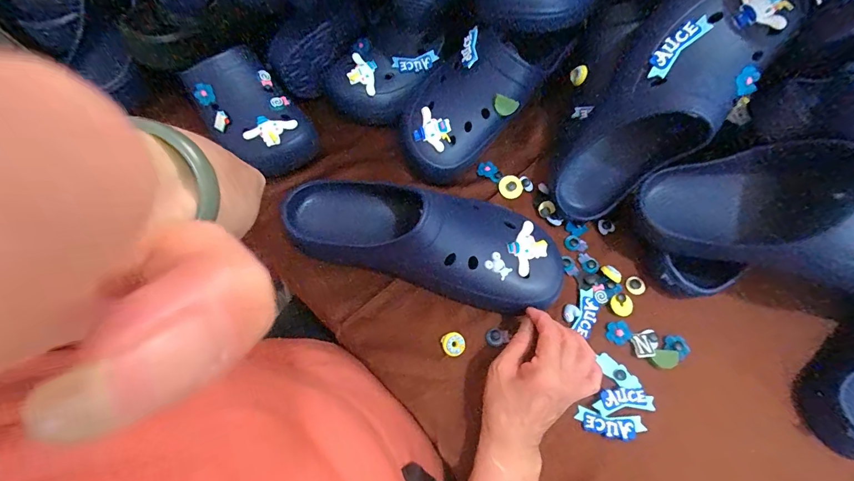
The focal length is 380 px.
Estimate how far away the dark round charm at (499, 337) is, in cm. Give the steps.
Endpoints: (485, 337), (510, 337)
Physical span ≈ 2.8 cm
Span in the image = 510 - 485 = 25 px
Distance from the camera = focal length * physical span / span in the image = 380 * 2.8 / 25 = 42.6 cm
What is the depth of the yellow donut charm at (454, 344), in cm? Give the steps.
Endpoints: (440, 344), (465, 344)
Physical span ≈ 2.6 cm
Span in the image = 465 - 440 = 25 px
Distance from the camera = focal length * physical span / span in the image = 380 * 2.6 / 25 = 39.5 cm
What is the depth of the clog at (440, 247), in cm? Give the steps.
Endpoints: (285, 197), (563, 280)
Physical span ≈ 30.6 cm
Span in the image = sqrt((563 - 285)^2 + (280 - 197)^2) = 290 px
Distance from the camera = focal length * physical span / span in the image = 380 * 30.6 / 290 = 40.1 cm
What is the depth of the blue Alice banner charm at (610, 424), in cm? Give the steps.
Endpoints: (574, 417), (647, 429)
Physical span ≈ 7.2 cm
Span in the image = sqrt((647 - 574)^2 + (429 - 417)^2) = 74 px
Distance from the camera = focal length * physical span / span in the image = 380 * 7.2 / 74 = 37.0 cm
